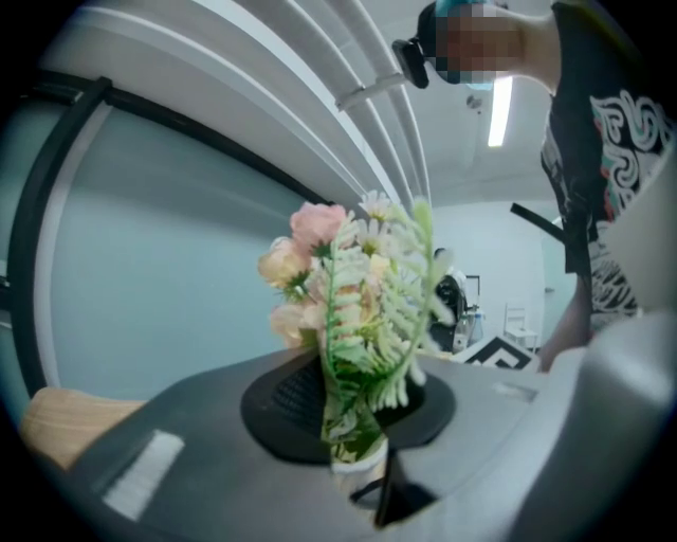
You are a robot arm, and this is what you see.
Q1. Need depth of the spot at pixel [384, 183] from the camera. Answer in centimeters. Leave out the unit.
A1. 144.2

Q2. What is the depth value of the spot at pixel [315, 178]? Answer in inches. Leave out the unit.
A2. 40.2

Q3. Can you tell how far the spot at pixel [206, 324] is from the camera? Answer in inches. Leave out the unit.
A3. 23.7

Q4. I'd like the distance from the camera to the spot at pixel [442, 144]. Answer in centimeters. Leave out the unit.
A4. 173.7

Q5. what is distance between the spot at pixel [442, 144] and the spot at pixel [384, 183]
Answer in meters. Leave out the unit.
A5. 1.439

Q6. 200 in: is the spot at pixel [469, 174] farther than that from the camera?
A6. no

